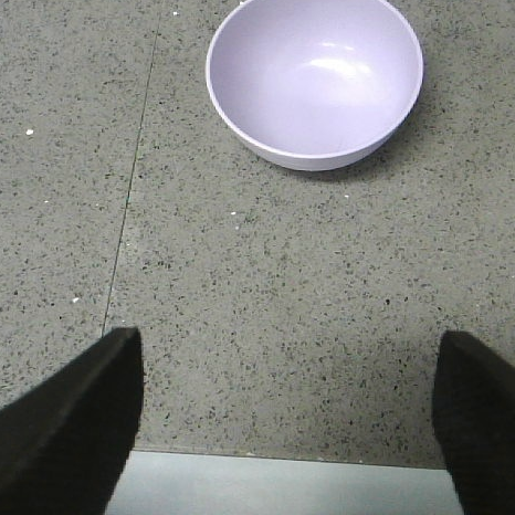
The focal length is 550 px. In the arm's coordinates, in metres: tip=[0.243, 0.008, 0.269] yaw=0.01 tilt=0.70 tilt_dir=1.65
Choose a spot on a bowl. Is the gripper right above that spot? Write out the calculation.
Bowl: at (314, 66)
Where the gripper would land: (307, 401)
Offset right in the image ≈ 0.003 m
Offset up in the image ≈ 0.226 m
Image right, in the arm's axes = (cos(yaw), sin(yaw)) = (cos(0.01), sin(0.01)) = (1.000, 0.010)
Image up, in the arm's axes = (-sin(yaw), cos(yaw)) = (-0.010, 1.000)
Move = offset right * image right + offset up * image up = 0.003 * (1.000, 0.010) + 0.226 * (-0.010, 1.000) = (0.001, 0.226) m
Goal = tip + move = (0.243, 0.008) + (0.001, 0.226) = (0.244, 0.234) m
Distance to move = sqrt(0.001^2 + 0.226^2) = 0.226 m
Lined up (within 0.02 m)? 0.226 >= 0.02, so no
